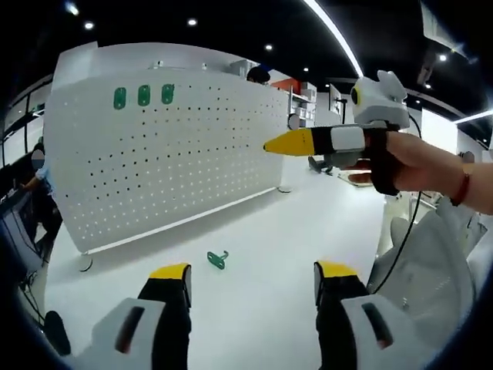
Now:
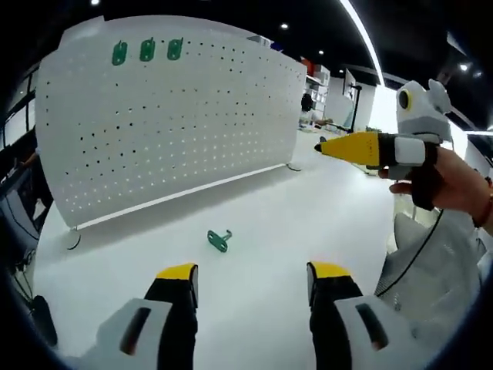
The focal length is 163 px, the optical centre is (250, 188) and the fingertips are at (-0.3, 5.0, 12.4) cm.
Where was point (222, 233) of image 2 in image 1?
[220, 254]
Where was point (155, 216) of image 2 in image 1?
[160, 243]
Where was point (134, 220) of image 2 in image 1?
[141, 246]
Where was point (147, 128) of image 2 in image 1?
[148, 165]
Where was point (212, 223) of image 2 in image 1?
[212, 245]
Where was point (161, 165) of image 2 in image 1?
[163, 197]
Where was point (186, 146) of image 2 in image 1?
[184, 180]
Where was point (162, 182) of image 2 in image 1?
[164, 212]
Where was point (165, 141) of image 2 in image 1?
[165, 176]
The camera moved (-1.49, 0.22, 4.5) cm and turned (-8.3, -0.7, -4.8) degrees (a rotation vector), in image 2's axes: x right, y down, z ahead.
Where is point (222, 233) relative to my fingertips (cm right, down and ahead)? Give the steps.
In image 1: (220, 254)
Lens distortion: small
Without the rotation = (220, 254) rotated by (8.3, 0.7, 4.8) degrees = (219, 225)
Parallax in y = 225 − 233 = -8 px, too small to triangulate
Estimated depth ≈ 27.7 cm
Right of the camera ≈ -4.9 cm
Down from the camera ≈ 8.0 cm
From the fingertips = (right, down, depth) − fingertips = (-4.9, 8.0, 27.7) − (-0.3, 5.0, 12.4) = (-4.6, 3.0, 15.3) cm
Between the fingers? no
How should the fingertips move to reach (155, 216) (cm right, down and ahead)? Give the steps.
In image 1: (160, 243)
Lens distortion: too large to triangulate
Estimated depth ≈ 28.5 cm
Right of the camera ≈ -18.9 cm
Down from the camera ≈ 5.7 cm
From the fingertips = (right, down, depth) − fingertips = (-18.9, 5.7, 28.5) − (-0.3, 5.0, 12.4) = (-18.6, 0.7, 16.1) cm
Between the fingers? no
